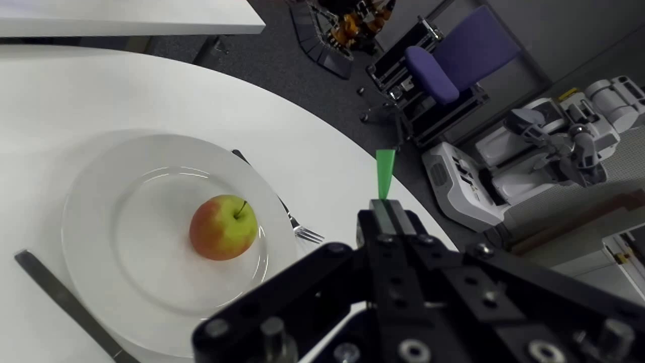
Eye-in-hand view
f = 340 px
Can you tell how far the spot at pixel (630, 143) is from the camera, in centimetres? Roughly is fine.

281 centimetres

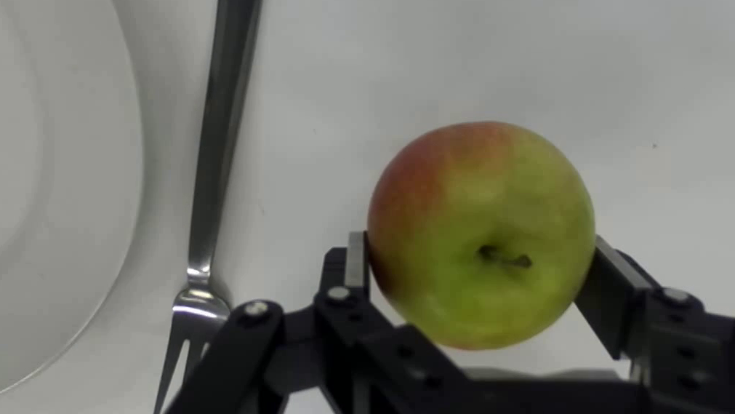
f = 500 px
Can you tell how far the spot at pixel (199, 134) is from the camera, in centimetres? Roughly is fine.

20 centimetres

